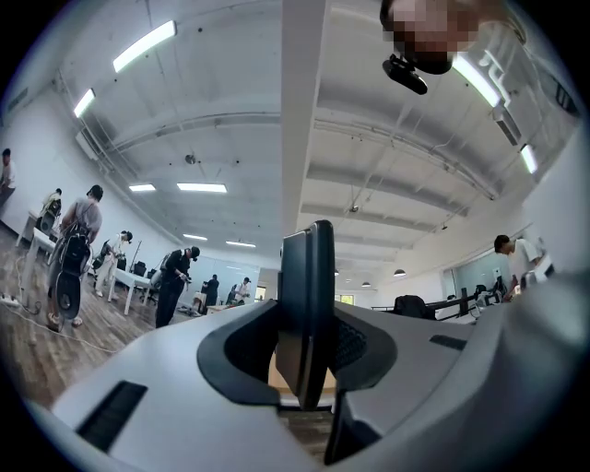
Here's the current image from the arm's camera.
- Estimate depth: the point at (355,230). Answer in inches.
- 206.2 in
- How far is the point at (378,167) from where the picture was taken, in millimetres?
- 2625 mm
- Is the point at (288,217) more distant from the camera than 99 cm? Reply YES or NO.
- YES
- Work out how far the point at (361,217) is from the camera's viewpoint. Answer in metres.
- 4.349 m
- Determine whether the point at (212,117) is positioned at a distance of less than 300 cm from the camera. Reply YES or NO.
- YES
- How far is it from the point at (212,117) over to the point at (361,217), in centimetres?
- 467.8 cm
